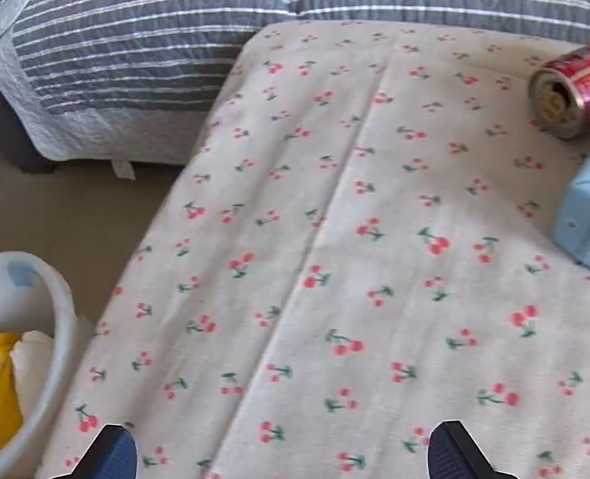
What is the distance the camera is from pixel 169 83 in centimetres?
52.9

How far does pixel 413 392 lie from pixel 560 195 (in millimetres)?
148

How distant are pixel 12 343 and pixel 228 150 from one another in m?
0.240

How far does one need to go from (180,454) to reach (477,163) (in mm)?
232

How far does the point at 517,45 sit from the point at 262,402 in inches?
12.86

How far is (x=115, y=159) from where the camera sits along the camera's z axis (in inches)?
28.53

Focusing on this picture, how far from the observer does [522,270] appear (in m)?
0.216

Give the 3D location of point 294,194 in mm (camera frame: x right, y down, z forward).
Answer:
(0, -27, 277)

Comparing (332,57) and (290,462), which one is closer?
(290,462)

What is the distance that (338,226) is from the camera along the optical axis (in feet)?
0.836

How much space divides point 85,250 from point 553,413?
74.6cm

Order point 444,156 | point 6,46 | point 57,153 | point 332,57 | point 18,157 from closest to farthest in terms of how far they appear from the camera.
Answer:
point 444,156 → point 332,57 → point 6,46 → point 57,153 → point 18,157

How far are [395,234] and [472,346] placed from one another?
74 millimetres

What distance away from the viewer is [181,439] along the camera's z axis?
20.1 centimetres

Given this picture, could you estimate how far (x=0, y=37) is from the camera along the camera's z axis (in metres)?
0.560

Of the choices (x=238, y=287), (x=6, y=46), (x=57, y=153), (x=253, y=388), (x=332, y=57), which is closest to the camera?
(x=253, y=388)

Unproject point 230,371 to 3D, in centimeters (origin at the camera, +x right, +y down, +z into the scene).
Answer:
(-3.2, 6.4, 21.8)

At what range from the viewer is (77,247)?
750 mm

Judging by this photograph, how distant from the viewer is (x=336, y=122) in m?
0.308

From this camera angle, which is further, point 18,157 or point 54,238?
point 18,157

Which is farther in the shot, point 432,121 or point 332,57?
point 332,57

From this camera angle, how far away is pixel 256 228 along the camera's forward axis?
268 millimetres

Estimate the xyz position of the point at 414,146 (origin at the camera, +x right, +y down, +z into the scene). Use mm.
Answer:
(75, -59, 279)
